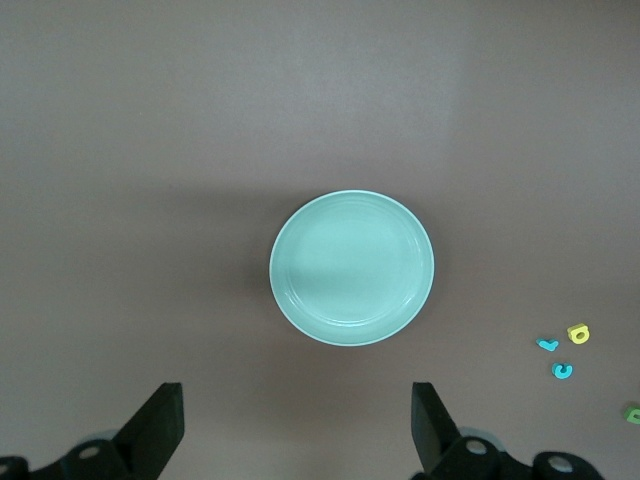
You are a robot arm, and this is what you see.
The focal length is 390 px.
Input: How big is the sideways gap from the hand to the green plate seen at <352, 264>, and which way?
Output: About 46mm to the right.
Input: How much more forward travel do the fingers need to be level with the green plate seen at <352, 264>?
Output: About 319mm, forward only.
